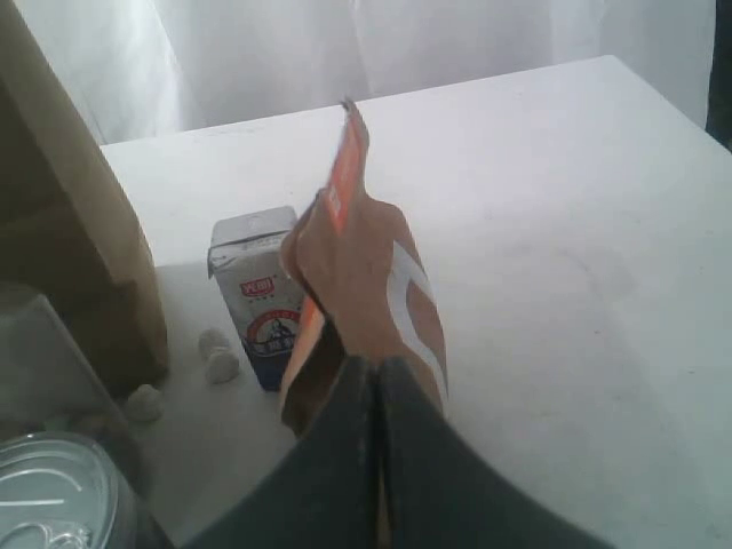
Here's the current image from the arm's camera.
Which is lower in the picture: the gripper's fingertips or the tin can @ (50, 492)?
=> the tin can @ (50, 492)
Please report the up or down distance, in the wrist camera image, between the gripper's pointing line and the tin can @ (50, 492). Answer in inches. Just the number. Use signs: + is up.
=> -2.3
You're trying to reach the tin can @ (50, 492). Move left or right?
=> left
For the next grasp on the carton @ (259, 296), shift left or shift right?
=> left
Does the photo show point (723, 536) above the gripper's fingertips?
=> no
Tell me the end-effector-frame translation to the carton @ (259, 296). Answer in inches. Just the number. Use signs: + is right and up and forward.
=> -2.2, -2.2, 6.9
